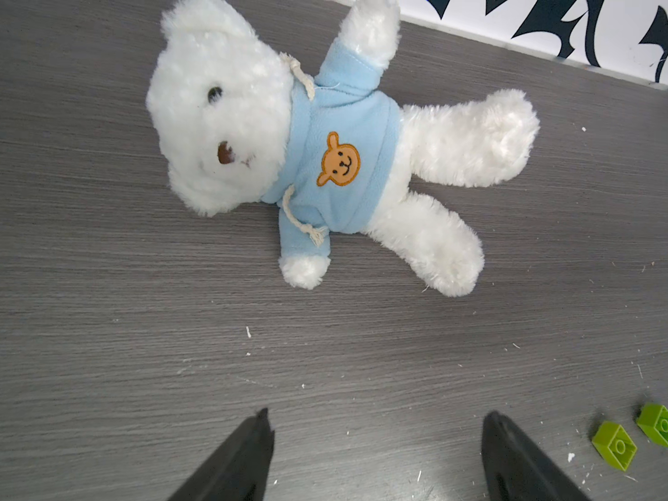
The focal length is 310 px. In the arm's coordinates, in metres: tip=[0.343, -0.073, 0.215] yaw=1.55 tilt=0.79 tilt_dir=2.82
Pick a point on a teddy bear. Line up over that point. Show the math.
Teddy bear: at (333, 155)
Where the gripper would land: (309, 382)
Offset right in the picture ≈ 0.001 m
Offset up in the picture ≈ 0.164 m
Picture right, in the arm's axes = (cos(yaw), sin(yaw)) = (cos(1.55), sin(1.55)) = (0.021, 1.000)
Picture up, in the arm's axes = (-sin(yaw), cos(yaw)) = (-1.000, 0.021)
Move = offset right × picture right + offset up × picture up = 0.001 × (0.021, 1.000) + 0.164 × (-1.000, 0.021) = (-0.164, 0.004) m
Target = tip + move = (0.343, -0.073) + (-0.164, 0.004) = (0.179, -0.069) m
Distance to move = √((-0.164)² + 0.004²) = 0.164 m
Already lined up (within 0.02 m)? 0.164 ≥ 0.02, so no
